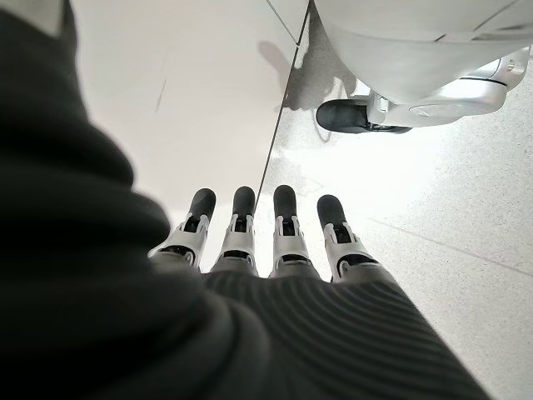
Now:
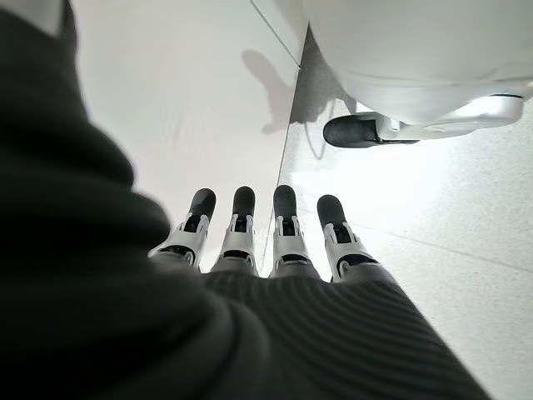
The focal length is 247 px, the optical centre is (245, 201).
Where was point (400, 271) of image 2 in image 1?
[377, 255]
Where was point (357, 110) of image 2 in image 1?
[352, 93]
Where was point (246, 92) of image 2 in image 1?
[237, 66]
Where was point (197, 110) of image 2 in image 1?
[185, 81]
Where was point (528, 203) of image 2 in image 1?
[505, 199]
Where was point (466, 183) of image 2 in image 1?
[448, 176]
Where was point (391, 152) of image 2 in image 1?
[379, 139]
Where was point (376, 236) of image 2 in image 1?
[358, 220]
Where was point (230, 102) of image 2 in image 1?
[220, 76]
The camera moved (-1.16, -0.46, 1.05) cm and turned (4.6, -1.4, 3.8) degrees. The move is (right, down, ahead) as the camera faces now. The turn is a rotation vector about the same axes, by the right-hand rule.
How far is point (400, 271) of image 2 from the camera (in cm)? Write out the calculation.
Same point in image 1: (377, 255)
Lens distortion: small
Corrected for the turn = (377, 255) rotated by (-4.6, 1.4, -3.8) degrees = (392, 268)
Disparity in x = 392 − 400 = -8 px, too small to triangulate
Estimated depth ≈ 52.4 cm
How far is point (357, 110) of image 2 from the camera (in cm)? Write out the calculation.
Same point in image 1: (352, 93)
Lens distortion: small
Corrected for the turn = (352, 93) rotated by (-4.6, 1.4, -3.8) degrees = (349, 108)
Disparity in x = 349 − 357 = -8 px, too small to triangulate
Estimated depth ≈ 49.3 cm
